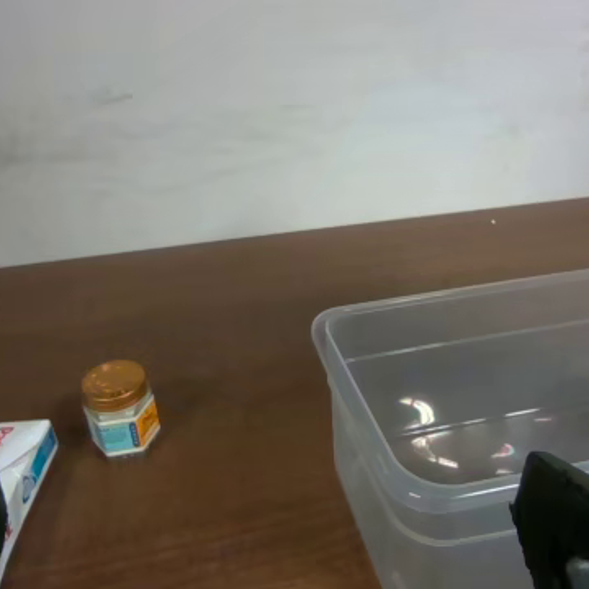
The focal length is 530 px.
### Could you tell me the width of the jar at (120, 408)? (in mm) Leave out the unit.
40

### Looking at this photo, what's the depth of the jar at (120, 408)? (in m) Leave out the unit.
0.318

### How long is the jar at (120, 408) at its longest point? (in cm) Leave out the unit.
5.9

